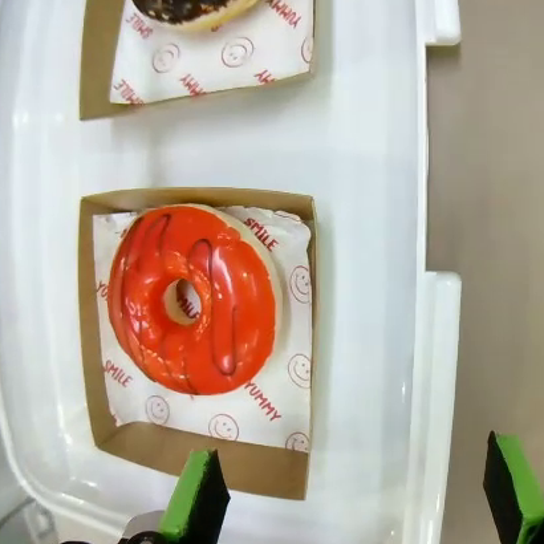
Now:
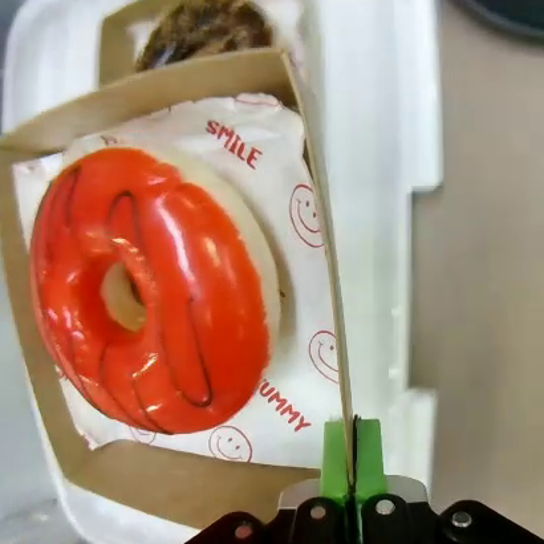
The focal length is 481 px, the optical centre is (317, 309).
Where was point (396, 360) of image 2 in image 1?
[410, 245]
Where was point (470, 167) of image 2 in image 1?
[489, 38]
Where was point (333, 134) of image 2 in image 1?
[342, 4]
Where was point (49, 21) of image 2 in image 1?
out of view
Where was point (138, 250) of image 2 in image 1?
moved
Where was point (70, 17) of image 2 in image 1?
out of view
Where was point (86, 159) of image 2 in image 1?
moved
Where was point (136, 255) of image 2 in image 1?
moved
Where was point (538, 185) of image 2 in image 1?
out of view
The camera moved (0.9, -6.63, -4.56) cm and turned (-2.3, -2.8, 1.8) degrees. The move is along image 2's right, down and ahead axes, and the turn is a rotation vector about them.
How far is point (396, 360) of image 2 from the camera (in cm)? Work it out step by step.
In image 1: (410, 245)
Lens distortion: small
Corrected for the turn = (410, 245) rotated by (2.3, 2.8, -1.8) degrees = (433, 221)
Shift in y = 221 − 360 = -139 px
Pixels from centre = 221 − 309 = -88 px
Depth = (focal length × move down − pixels from centre × move ahead) / shift = (481 × (-6.63) − (-88) × (-4.56)) / (-139) = (-3189.03 − 401.28) / (-139) = -3590.31 / (-139) = 25.8 cm
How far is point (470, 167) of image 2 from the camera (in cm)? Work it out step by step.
In image 1: (489, 38)
Lens distortion: too large to triangulate
Depth by eye ≈ 22.8 cm
